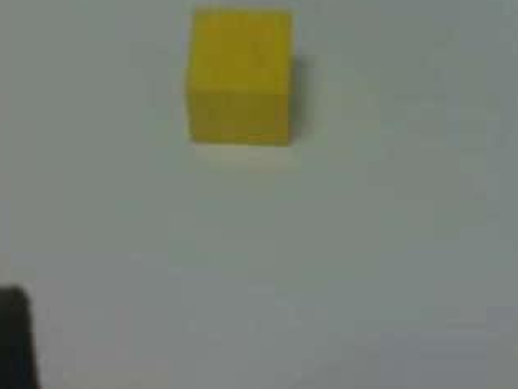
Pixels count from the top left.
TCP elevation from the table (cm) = 22.8
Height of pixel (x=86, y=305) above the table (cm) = 0.0
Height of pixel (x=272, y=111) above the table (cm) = 2.3
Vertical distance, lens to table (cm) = 34.1
